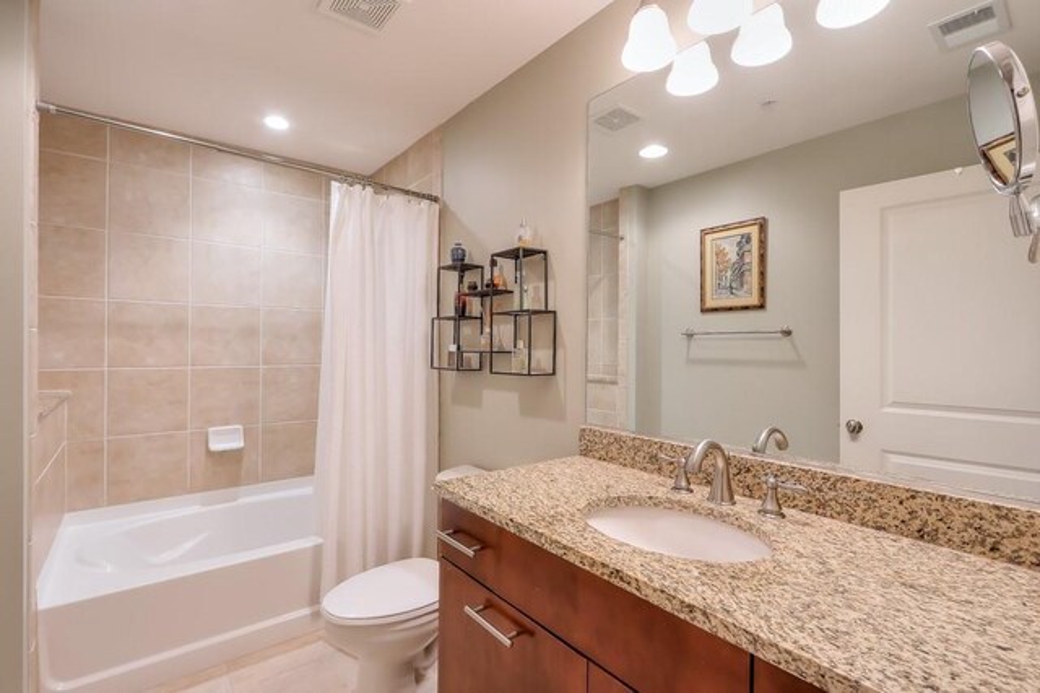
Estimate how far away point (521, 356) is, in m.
1.904
